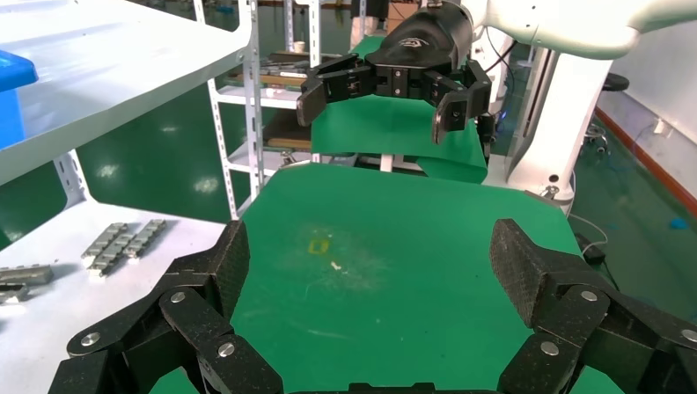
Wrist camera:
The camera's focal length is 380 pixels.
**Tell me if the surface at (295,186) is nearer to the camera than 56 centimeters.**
no

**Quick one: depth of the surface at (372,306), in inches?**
20.8

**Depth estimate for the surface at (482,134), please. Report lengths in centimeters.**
164.9

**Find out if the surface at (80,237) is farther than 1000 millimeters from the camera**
no

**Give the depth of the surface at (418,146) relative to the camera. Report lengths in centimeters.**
148.8

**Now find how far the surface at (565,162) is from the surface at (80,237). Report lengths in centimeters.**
198.8

